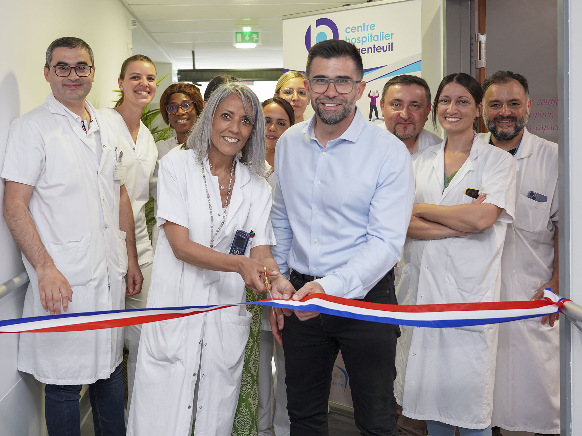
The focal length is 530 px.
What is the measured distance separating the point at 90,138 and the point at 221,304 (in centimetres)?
110

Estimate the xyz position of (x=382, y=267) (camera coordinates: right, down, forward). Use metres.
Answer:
(0.36, 0.20, 2.11)

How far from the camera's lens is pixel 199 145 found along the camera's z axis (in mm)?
2325

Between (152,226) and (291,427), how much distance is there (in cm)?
232

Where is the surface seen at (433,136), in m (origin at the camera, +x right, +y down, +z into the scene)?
(0.87, -0.50, 3.27)

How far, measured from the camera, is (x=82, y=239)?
8.20 ft

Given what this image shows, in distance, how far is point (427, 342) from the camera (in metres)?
2.66

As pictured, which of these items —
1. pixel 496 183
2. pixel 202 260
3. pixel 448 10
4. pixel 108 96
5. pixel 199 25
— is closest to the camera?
pixel 202 260

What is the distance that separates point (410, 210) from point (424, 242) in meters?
0.53

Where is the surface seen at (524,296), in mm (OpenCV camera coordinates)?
(1263, 426, 2885)

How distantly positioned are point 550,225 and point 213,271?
6.11ft

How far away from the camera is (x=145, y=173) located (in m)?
3.34

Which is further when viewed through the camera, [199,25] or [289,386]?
[199,25]

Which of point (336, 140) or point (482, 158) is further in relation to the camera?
point (482, 158)

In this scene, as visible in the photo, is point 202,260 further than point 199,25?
No

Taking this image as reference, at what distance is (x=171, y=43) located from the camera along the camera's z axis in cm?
843

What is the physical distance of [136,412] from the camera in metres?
2.20

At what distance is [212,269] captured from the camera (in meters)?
2.14

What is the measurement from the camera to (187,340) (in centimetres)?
220

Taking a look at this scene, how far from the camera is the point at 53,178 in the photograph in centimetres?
243

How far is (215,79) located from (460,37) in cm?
220

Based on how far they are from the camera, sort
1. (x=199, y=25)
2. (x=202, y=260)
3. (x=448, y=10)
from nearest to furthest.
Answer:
(x=202, y=260), (x=448, y=10), (x=199, y=25)

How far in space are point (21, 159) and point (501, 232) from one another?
227 centimetres
